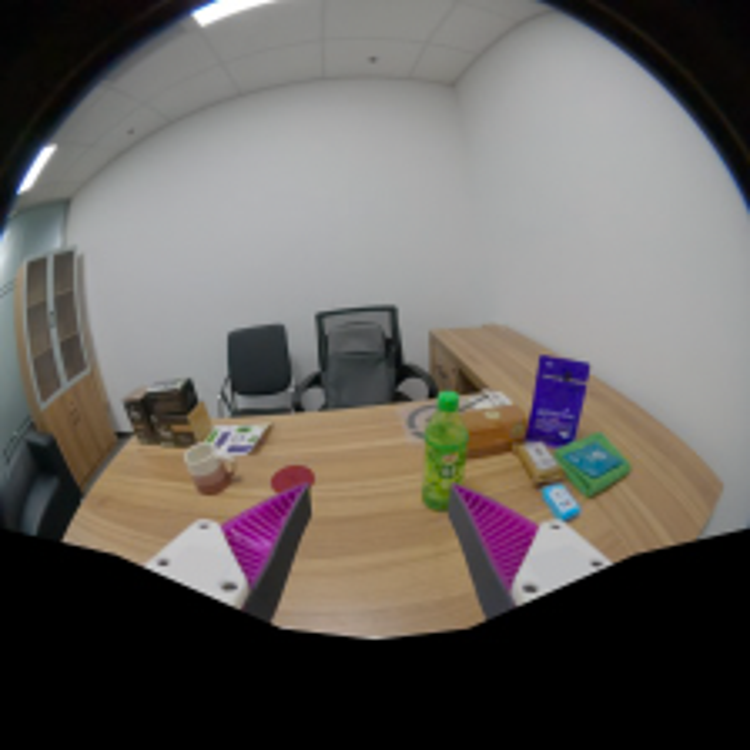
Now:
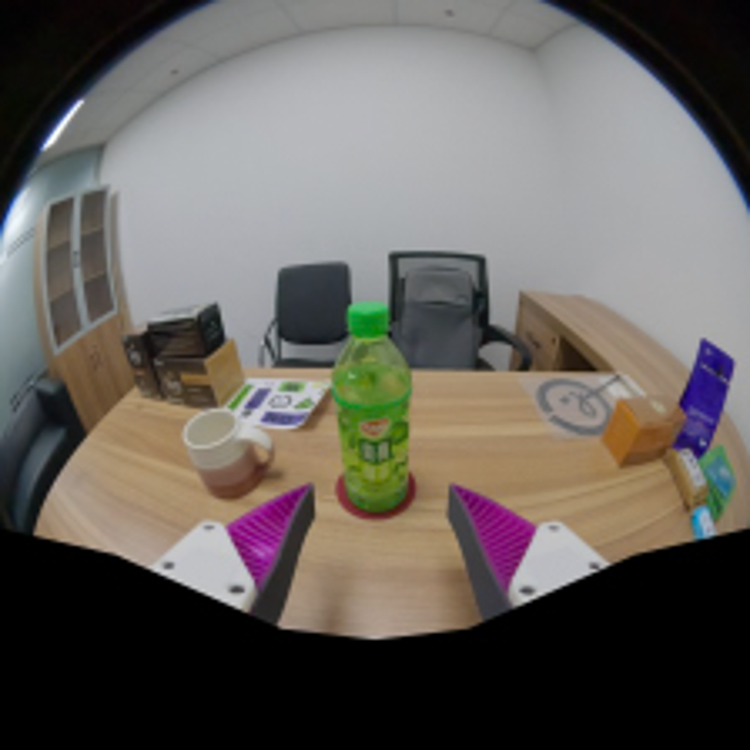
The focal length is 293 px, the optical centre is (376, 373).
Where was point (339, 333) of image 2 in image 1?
[282, 384]
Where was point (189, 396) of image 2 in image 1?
[178, 440]
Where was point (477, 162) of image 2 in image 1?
[389, 219]
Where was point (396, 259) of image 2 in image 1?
[321, 318]
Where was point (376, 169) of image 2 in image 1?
[303, 236]
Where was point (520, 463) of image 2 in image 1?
[381, 461]
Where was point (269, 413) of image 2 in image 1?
[231, 446]
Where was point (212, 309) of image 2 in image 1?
[188, 382]
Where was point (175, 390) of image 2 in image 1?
[167, 436]
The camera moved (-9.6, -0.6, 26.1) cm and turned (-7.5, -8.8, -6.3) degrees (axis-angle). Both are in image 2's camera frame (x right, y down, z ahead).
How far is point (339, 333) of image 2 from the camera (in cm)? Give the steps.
Match in image 1: (282, 384)
Lens distortion: small
With the camera's turn undone = (282, 384) rotated by (7.5, 8.8, 6.3) degrees = (331, 338)
Parallax in x = 331 − 339 = -8 px, too small to triangulate
Depth by eye ≈ 132.7 cm
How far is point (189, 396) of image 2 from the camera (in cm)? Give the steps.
Match in image 1: (178, 440)
Lens distortion: too large to triangulate
Depth by eye ≈ 43.5 cm
